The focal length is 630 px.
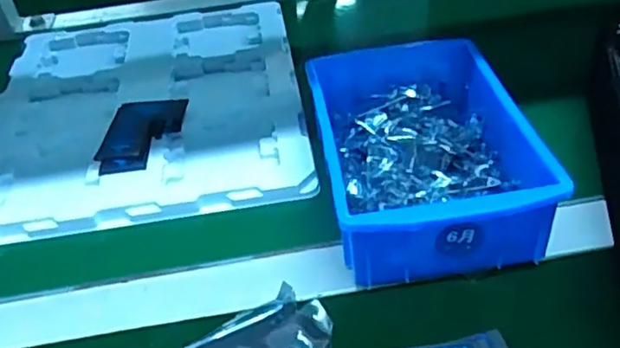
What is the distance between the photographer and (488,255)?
378mm

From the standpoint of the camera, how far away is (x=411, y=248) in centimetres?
37.0

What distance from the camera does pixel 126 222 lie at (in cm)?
46.3

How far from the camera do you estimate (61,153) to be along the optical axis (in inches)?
21.15

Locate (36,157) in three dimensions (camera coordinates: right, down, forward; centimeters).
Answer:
(-23.1, -1.4, 53.1)

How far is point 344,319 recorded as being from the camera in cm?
37.6

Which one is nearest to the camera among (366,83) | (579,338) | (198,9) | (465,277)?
(579,338)

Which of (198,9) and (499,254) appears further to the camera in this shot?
(198,9)

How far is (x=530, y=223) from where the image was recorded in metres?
0.369

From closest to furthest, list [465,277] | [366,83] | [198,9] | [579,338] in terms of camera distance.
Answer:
[579,338] < [465,277] < [366,83] < [198,9]

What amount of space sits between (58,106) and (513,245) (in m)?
0.434

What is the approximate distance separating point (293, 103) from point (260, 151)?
0.063m

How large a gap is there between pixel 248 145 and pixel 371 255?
183 millimetres

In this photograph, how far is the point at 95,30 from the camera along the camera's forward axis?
70.1cm

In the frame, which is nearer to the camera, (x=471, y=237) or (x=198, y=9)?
(x=471, y=237)

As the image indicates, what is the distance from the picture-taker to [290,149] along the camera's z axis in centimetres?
49.1

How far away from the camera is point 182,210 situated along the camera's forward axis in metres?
0.459

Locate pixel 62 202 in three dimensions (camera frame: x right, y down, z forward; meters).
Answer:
(-0.189, 0.021, 0.480)

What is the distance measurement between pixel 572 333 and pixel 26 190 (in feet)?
1.340

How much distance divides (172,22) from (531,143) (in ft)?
1.476

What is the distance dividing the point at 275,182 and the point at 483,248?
0.162m

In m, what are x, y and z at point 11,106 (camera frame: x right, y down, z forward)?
(-0.278, -0.062, 0.585)

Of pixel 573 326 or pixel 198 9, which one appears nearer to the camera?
pixel 573 326
